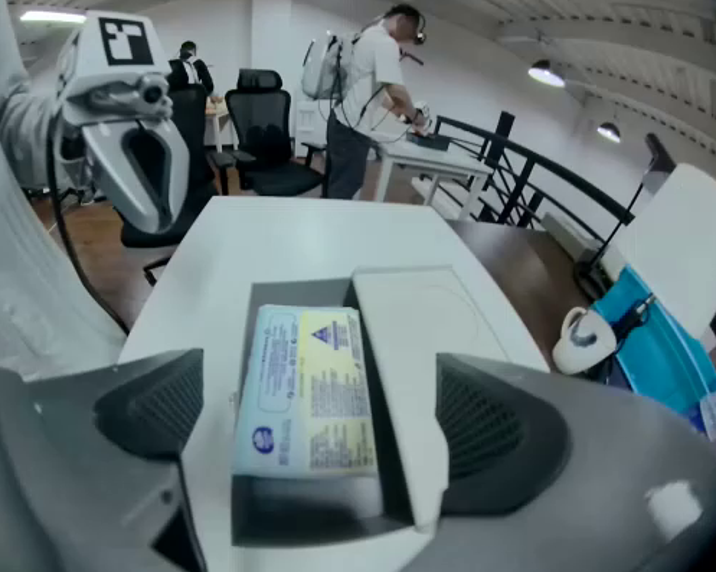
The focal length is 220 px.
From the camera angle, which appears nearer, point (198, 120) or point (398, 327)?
point (398, 327)

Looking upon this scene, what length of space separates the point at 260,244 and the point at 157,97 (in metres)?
0.284

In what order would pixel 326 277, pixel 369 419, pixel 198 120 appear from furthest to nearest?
1. pixel 198 120
2. pixel 326 277
3. pixel 369 419

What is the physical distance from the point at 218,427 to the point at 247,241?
30.4 cm

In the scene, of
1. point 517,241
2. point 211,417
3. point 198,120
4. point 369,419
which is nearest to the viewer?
point 369,419

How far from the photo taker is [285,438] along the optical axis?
0.120m

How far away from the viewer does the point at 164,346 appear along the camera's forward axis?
0.676 feet

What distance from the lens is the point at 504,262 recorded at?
475 millimetres

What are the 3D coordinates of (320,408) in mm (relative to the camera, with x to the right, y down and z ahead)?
(-23, 83, 138)

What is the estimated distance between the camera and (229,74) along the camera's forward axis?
5.933 feet

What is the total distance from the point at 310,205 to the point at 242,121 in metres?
1.258

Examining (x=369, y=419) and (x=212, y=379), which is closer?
(x=369, y=419)

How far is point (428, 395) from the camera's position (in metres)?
0.176

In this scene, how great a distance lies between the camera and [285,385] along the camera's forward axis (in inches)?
5.64

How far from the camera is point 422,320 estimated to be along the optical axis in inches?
8.95

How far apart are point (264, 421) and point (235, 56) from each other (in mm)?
3815

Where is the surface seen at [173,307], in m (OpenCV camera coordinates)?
(-0.255, 0.040, 0.242)

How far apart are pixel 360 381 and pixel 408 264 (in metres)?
0.279

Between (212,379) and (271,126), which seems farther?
(271,126)

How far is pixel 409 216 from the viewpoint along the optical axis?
0.525 metres

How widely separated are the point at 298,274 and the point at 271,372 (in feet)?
0.682

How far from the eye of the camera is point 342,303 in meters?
0.283

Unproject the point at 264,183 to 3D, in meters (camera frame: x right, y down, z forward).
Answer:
(-0.551, -0.607, 1.120)
